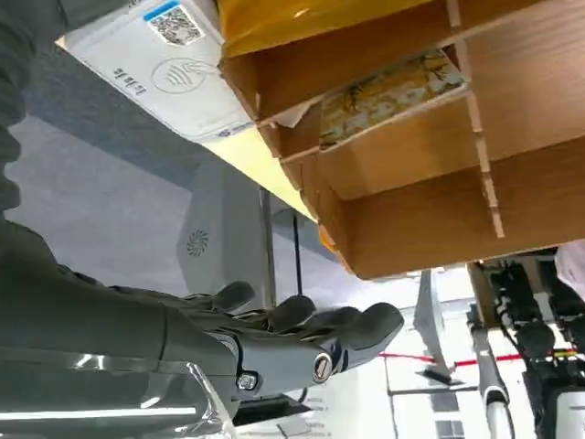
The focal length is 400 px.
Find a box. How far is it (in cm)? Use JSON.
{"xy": [169, 78], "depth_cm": 24.0}
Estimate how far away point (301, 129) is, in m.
0.215
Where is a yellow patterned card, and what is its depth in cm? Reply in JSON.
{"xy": [389, 87], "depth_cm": 15.5}
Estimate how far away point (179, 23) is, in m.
0.203
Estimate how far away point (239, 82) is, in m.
0.191
